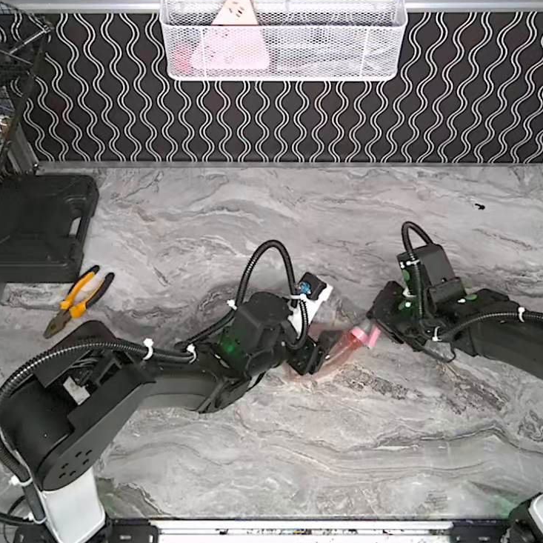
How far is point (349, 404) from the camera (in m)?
0.901
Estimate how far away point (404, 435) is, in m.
0.862
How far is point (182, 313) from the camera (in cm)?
100.1
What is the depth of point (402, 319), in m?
0.806
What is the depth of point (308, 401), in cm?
90.2
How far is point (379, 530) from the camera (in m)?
0.795
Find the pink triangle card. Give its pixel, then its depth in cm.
(232, 39), 91.6 cm
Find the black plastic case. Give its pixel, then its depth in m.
(36, 226), 1.058 m
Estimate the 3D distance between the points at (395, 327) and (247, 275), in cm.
27.2
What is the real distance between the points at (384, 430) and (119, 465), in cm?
41.4
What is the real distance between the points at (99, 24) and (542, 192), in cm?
97.0
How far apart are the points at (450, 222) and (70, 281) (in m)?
0.759
